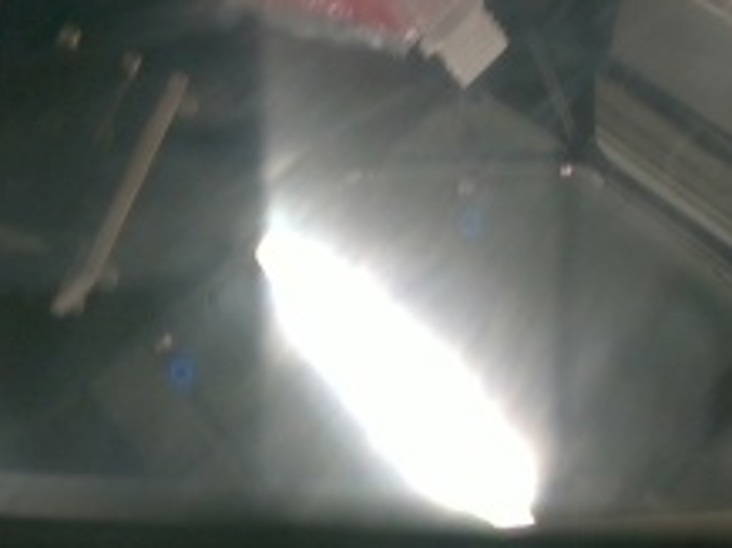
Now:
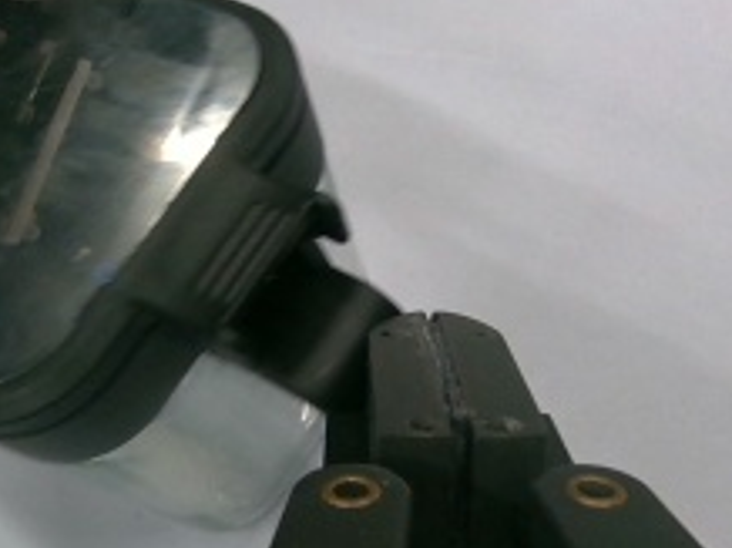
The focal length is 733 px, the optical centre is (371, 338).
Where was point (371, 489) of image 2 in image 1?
on the gripper
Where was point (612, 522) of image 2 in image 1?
on the gripper
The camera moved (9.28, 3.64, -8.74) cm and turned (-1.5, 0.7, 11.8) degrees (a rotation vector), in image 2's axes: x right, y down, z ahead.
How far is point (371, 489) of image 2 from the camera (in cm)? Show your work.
Match in image 1: it moves with the camera, so can't triangulate
Depth ~ 7.1 cm
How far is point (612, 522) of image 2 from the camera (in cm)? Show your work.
Match in image 1: it moves with the camera, so can't triangulate
Depth ~ 6.5 cm
